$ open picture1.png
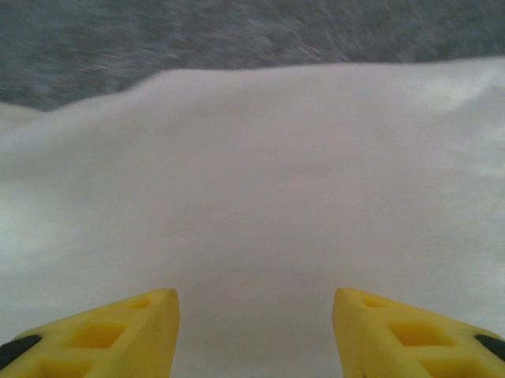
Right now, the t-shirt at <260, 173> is 5.2 cm from the gripper tips.
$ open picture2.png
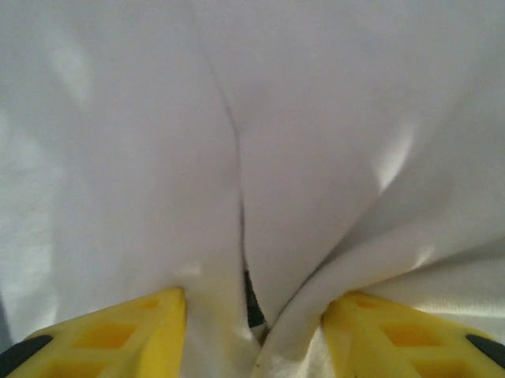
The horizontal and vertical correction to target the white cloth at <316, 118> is 1.7 cm to the right and 5.1 cm up.
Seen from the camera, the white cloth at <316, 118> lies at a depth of 8.8 cm.
